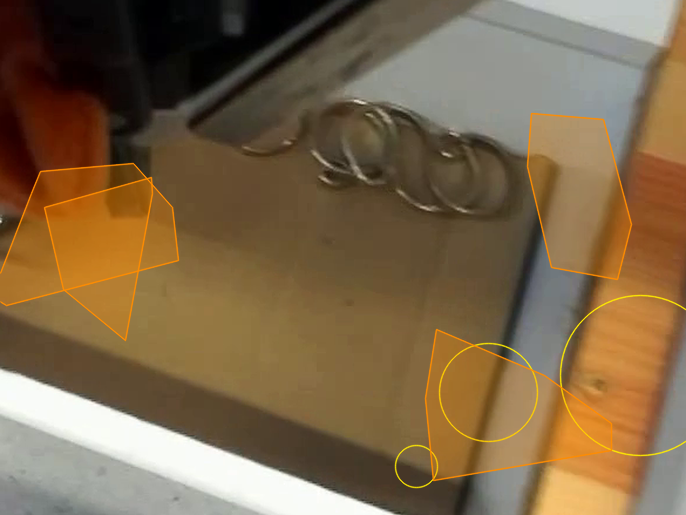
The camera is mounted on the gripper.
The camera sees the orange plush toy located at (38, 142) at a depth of 4.8 in.
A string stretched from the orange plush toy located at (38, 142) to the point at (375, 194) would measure 8.6 in.
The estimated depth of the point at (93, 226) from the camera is 12.5 in.
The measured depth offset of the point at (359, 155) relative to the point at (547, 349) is 2.7 in.
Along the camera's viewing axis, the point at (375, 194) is 13.1 in out.
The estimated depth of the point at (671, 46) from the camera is 10.1 in.
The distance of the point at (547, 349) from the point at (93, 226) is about 6.6 in.
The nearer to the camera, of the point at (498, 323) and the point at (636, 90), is the point at (636, 90).
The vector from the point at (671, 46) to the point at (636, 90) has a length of 0.7 in.
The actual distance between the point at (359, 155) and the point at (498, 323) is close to 3.2 in.
